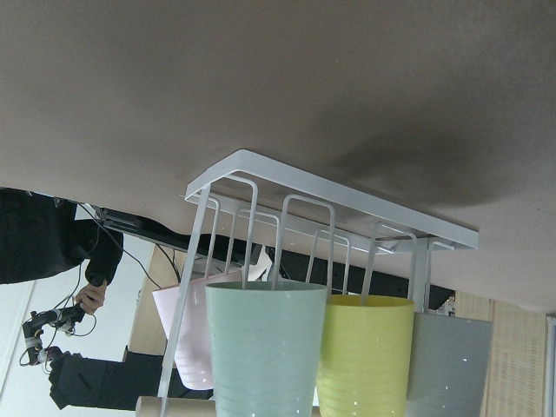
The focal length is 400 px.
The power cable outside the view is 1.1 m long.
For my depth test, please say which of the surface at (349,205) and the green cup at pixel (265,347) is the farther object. the surface at (349,205)
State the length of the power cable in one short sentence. The power cable is 1.1 m long.
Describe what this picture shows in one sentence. An upside-down view shows pink, mint green, yellow and grey cups on a white wire rack, with a person in dark clothing holding a device in the background.
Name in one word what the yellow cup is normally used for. Drinking
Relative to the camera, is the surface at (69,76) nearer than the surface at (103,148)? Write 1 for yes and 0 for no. 1
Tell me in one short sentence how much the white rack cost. I can't tell the rack's price from the photo.
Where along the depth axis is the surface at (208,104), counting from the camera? 20.4 centimeters
